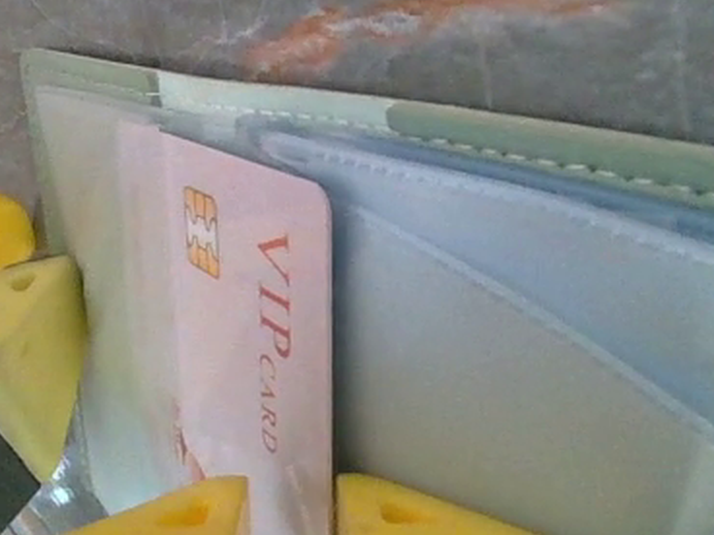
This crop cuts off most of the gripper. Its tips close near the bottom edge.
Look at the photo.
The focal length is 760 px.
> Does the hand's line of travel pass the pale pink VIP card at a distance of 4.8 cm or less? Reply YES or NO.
YES
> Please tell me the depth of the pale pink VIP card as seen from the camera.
10.1 cm
